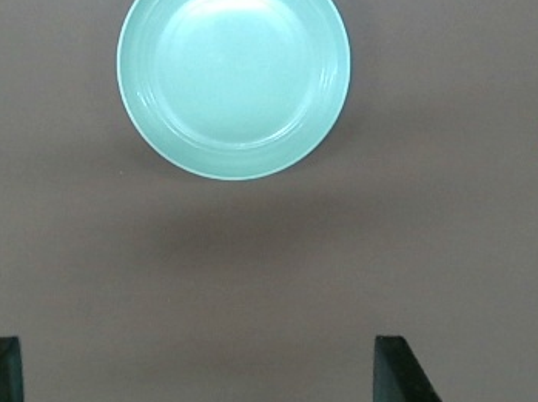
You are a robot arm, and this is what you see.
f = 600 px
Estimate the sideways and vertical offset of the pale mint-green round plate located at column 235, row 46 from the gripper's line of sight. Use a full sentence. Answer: You point straight at the pale mint-green round plate located at column 235, row 46 after moving 0.3 in to the right and 3.8 in up.
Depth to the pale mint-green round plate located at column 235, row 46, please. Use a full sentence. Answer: From where the picture was taken, the pale mint-green round plate located at column 235, row 46 is about 20.5 in away.
